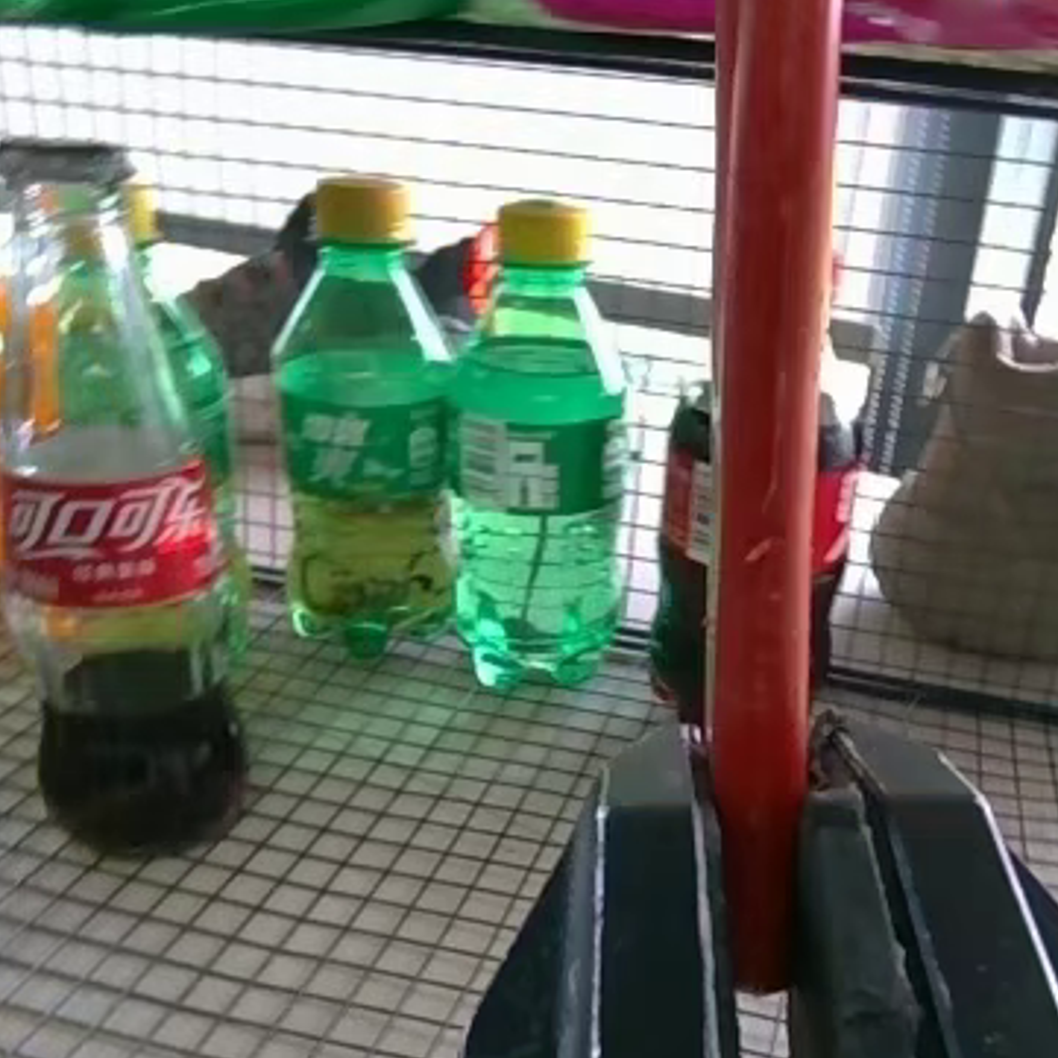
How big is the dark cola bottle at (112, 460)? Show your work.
Real size ≈ 17.5 cm
Edges: (96, 146), (133, 851)
Apparent size = √((133 − 96)² + (851 − 146)²) = 706 px
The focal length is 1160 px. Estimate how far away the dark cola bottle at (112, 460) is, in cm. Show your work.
Distance from the camera = focal length × real size ÷ apparent size = 1160 × 17.5 ÷ 706 = 28.8 cm
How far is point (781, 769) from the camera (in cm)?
8.1
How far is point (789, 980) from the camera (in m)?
0.083
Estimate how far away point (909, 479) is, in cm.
45.4
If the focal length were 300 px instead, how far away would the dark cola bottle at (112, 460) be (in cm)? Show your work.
Distance from the camera = focal length × real size ÷ apparent size = 300 × 17.5 ÷ 706 = 7.4 cm
